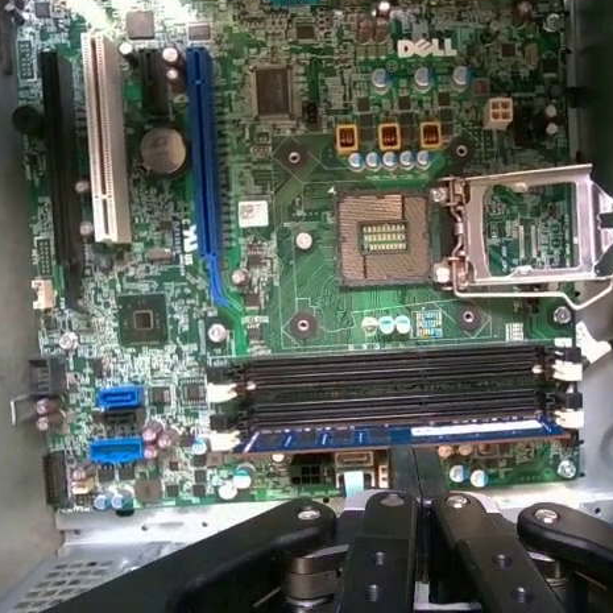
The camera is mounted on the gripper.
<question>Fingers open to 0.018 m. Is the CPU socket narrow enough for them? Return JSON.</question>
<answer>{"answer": false}</answer>
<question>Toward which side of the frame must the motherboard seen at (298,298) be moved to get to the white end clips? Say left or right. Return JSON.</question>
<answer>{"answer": "right"}</answer>
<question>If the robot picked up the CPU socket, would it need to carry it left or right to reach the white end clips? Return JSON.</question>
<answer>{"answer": "right"}</answer>
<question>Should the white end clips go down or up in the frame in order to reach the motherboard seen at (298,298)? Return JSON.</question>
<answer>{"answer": "up"}</answer>
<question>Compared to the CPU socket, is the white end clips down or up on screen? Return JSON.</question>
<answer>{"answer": "down"}</answer>
